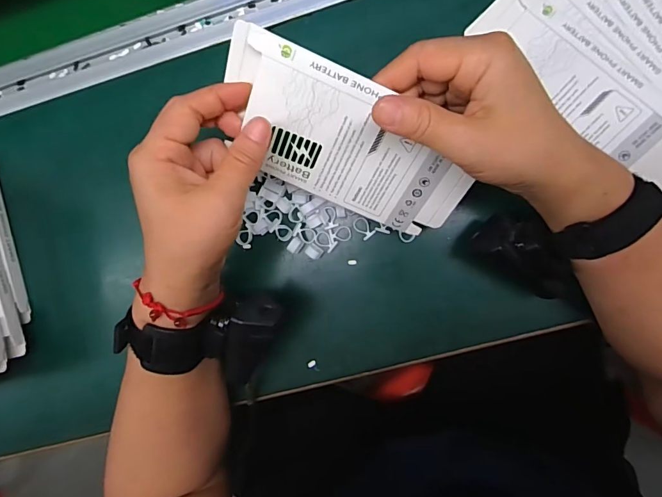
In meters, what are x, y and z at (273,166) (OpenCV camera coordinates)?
(-0.040, -0.057, 0.282)

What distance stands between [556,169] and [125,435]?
12.97 inches

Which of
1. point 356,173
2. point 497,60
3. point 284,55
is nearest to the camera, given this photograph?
point 497,60

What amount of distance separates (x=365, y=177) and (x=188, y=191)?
0.12 m

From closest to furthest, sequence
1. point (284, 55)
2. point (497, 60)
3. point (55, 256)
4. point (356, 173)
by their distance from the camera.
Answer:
1. point (497, 60)
2. point (284, 55)
3. point (356, 173)
4. point (55, 256)

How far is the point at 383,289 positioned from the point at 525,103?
0.17 m

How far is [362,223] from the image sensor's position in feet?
1.09

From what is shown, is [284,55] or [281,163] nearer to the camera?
[284,55]

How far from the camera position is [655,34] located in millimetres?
280

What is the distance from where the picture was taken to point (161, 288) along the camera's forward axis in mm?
244

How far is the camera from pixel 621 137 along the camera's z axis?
294 millimetres

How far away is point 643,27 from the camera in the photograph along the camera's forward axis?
0.922ft

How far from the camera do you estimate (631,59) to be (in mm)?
284

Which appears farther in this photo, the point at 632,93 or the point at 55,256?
the point at 55,256

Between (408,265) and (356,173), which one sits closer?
(356,173)

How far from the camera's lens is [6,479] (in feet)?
3.79

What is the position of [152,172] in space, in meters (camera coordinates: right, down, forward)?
(-0.097, -0.042, 0.225)

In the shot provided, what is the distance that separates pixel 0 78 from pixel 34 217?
0.414 ft

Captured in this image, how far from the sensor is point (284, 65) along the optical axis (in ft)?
0.78

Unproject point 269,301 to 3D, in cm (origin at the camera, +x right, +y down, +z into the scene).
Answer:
(-4.2, 3.7, 28.4)

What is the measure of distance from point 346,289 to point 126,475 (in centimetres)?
21.2

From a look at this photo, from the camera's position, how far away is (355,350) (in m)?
0.34

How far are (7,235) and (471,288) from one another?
0.40 metres
